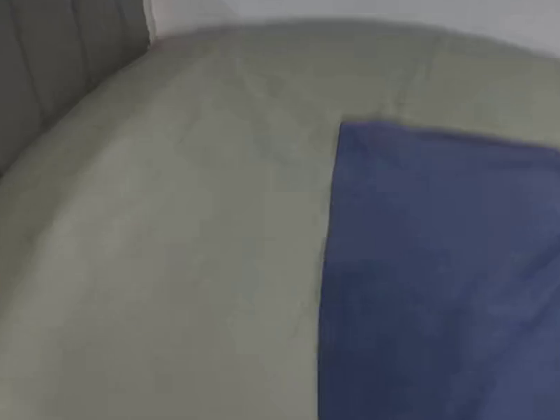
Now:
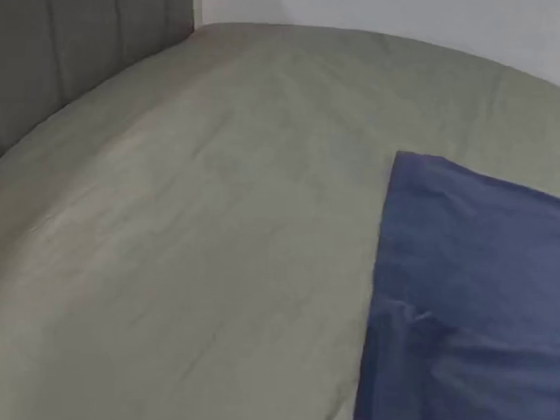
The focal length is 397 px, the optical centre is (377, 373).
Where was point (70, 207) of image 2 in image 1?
[76, 209]
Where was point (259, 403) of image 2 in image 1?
[253, 320]
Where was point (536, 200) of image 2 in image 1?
[469, 143]
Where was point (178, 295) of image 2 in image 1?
[180, 257]
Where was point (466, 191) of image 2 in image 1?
[406, 145]
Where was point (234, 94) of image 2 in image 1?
[198, 95]
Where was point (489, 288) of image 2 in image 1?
[428, 217]
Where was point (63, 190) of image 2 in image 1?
[66, 197]
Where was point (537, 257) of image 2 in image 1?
[470, 189]
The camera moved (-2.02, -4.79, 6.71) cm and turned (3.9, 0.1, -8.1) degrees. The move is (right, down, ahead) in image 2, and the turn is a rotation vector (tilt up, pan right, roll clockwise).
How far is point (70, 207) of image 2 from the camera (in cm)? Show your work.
Match in image 1: (76, 209)
Lens distortion: too large to triangulate
Depth ≈ 26.8 cm
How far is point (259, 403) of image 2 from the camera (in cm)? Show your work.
Match in image 1: (253, 320)
Lens distortion: small
Without the rotation = (253, 320) rotated by (-3.9, -0.1, 8.1) degrees = (260, 330)
Disparity in y = 330 − 403 = -73 px
Pixels from centre = 330 − 373 = -43 px
Depth = (focal length × move down − pixels from centre × move ahead) / disparity = (397 × (-4.79) − (-43) × 6.71) / (-73) = (-1901.63 − (-288.53)) / (-73) = -1613.1 / (-73) = 22.1 cm
